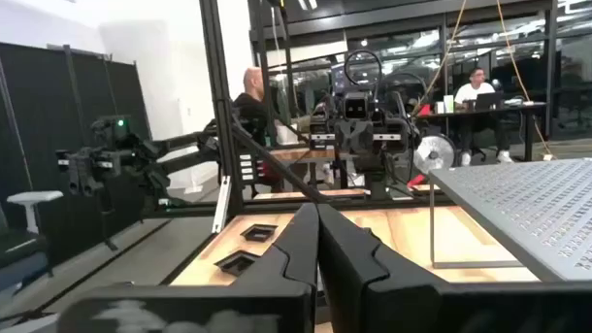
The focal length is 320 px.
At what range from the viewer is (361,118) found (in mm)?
615

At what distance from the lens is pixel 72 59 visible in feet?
8.678

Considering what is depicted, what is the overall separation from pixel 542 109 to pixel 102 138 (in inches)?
184.73

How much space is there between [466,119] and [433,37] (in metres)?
1.121

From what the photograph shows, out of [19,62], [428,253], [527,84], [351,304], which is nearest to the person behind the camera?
[351,304]

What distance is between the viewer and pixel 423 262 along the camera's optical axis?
0.500 metres

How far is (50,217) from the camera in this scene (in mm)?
2365

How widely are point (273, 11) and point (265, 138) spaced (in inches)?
78.99

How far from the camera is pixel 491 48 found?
12.709 feet

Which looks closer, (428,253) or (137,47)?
(428,253)

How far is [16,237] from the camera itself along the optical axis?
1.399 metres

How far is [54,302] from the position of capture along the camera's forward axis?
2.020 metres

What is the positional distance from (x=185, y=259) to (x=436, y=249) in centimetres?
45.7

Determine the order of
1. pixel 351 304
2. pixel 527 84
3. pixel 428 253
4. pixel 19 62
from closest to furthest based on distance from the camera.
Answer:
1. pixel 351 304
2. pixel 428 253
3. pixel 19 62
4. pixel 527 84

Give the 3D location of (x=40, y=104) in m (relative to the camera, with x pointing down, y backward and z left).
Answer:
(-0.464, -2.311, 1.909)

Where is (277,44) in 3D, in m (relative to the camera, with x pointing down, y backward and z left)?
(-1.338, -3.455, 0.207)

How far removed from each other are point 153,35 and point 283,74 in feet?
4.906

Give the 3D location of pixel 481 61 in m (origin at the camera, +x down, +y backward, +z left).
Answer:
(-1.299, -3.918, -2.305)

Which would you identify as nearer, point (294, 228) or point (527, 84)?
point (294, 228)

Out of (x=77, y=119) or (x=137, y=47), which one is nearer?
(x=77, y=119)

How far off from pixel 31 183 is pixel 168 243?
1076 mm

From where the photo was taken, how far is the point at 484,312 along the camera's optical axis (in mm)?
35

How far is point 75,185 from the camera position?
0.630 m
